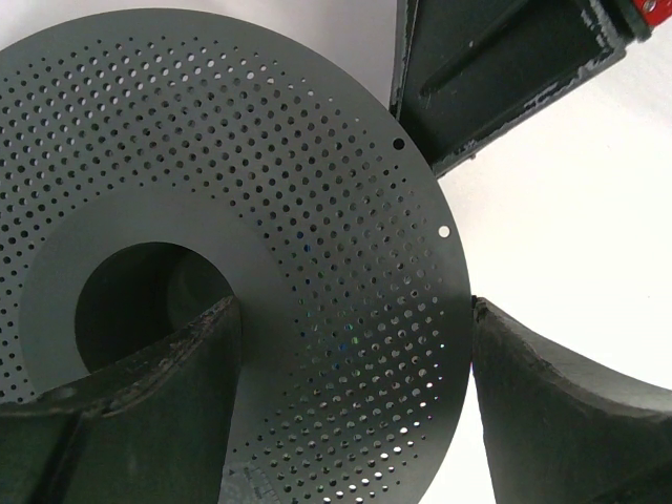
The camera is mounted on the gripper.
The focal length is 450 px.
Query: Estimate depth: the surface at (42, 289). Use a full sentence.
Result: Measured from the camera, the surface at (42, 289) is 13.6 centimetres away.
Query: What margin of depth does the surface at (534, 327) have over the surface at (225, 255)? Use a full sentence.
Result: Behind the surface at (225, 255), at a greater camera distance, sits the surface at (534, 327), by 6.2 centimetres.
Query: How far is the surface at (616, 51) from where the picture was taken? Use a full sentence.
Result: The estimated depth of the surface at (616, 51) from the camera is 9.4 centimetres.
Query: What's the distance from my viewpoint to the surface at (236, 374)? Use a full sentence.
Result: The camera is separated from the surface at (236, 374) by 13.4 centimetres.
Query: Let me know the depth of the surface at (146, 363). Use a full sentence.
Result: The photo places the surface at (146, 363) at a depth of 9.3 centimetres.
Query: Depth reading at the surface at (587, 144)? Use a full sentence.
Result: The photo places the surface at (587, 144) at a depth of 19.0 centimetres.
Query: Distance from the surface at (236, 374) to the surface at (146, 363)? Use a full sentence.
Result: The distance of the surface at (146, 363) from the surface at (236, 374) is about 4.3 centimetres.
